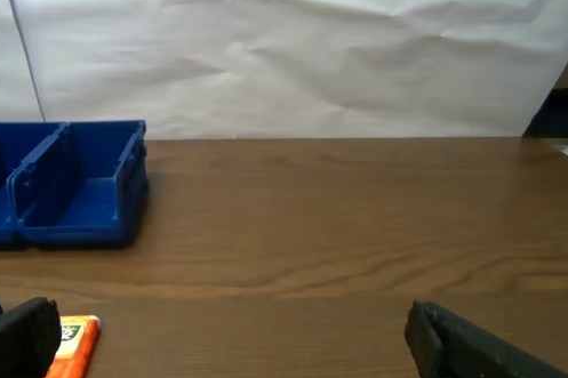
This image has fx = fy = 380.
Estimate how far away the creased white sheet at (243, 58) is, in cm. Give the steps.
Actual size ≈ 77.9 cm
Endpoints: (31, 58), (567, 58)
Size in the image = 567 − 31 = 536 px
Depth = focal length × actual size / size in the image = 380 × 77.9 / 536 = 55.2 cm
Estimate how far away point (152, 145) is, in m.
0.589
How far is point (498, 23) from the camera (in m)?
0.517
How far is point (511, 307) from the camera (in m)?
0.312
